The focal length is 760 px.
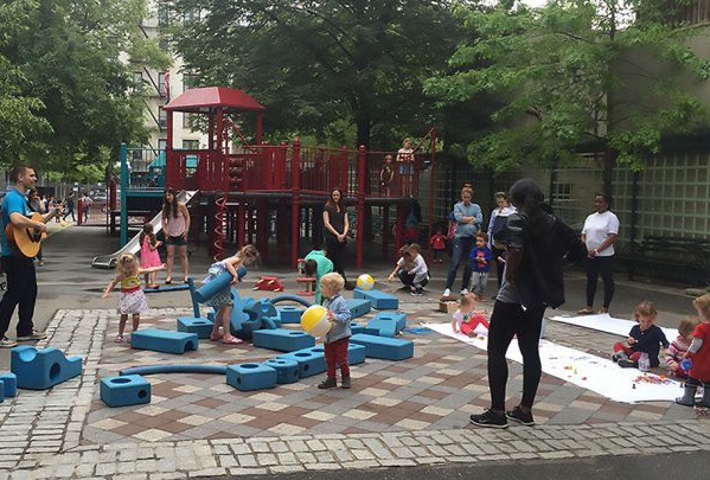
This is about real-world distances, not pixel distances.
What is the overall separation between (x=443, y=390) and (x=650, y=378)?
2.12 meters

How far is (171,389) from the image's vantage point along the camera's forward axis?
6405 millimetres

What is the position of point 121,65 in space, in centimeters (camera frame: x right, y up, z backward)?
(-901, 673, -2913)

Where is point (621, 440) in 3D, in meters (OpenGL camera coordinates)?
(1.91, -1.43, -5.42)

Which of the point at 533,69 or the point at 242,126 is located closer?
the point at 533,69

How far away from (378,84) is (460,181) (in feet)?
18.7

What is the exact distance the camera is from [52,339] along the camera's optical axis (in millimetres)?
8639

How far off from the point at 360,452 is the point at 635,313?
398cm

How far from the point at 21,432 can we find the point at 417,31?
1882 centimetres

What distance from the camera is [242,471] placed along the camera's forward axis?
4.54m

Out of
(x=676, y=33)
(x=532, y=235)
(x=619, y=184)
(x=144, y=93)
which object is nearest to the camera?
(x=532, y=235)

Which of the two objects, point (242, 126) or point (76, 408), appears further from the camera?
point (242, 126)

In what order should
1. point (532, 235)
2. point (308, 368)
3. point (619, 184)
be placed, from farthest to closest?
point (619, 184), point (308, 368), point (532, 235)

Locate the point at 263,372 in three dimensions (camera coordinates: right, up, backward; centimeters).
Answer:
(-78, -113, -644)

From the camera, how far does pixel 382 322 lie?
9021mm

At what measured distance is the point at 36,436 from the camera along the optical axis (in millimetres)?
5091

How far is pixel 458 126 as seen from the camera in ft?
71.6

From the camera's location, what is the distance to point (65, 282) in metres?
14.4

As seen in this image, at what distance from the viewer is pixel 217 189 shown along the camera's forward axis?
60.4 feet

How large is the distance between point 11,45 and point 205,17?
6299 millimetres

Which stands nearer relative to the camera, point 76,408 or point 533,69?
point 76,408

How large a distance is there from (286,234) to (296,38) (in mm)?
6721

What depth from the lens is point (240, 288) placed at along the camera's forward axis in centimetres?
1364
